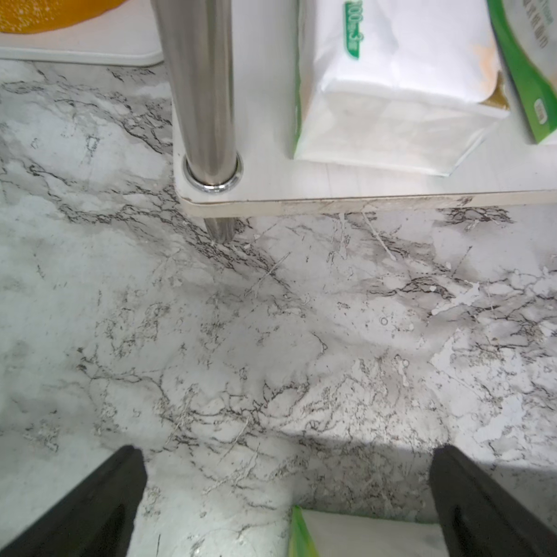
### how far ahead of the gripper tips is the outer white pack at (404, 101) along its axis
Approx. 3.4 inches.

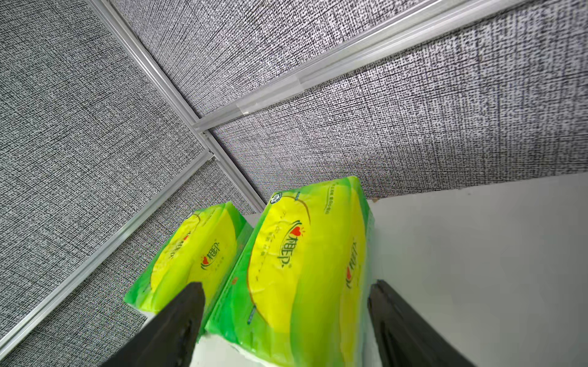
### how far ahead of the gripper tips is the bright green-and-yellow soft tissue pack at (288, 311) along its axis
Approx. 0.5 inches.

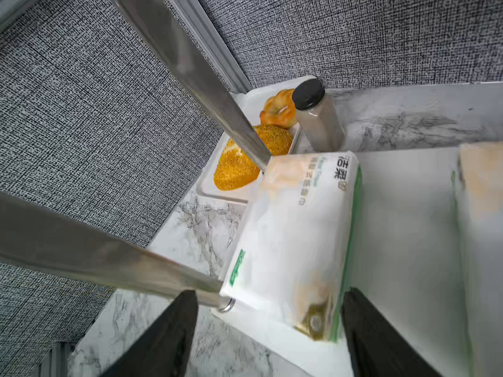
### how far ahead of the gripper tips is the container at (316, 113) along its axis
Approx. 9.2 inches.

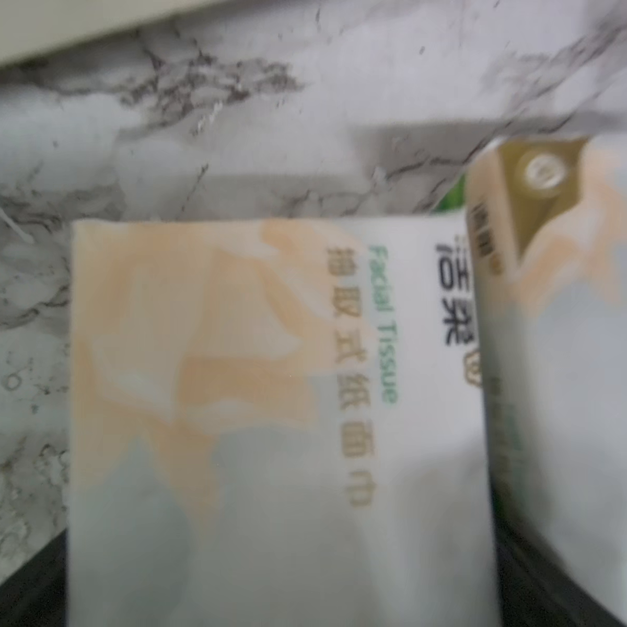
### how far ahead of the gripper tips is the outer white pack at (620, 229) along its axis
Approx. 0.2 inches.

